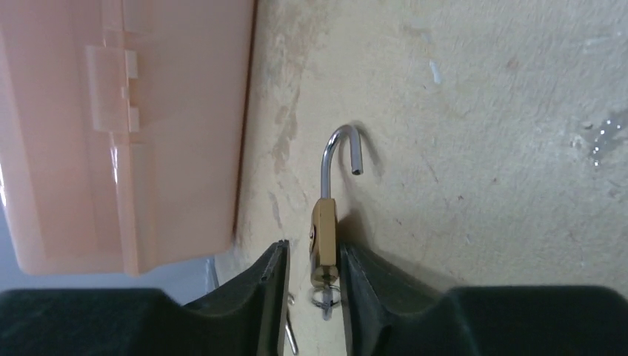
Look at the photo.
the shackle at x=326, y=167 along-axis distance ahead of gripper (cm): 3
the padlock at x=325, y=240 distance from lens (cm): 13
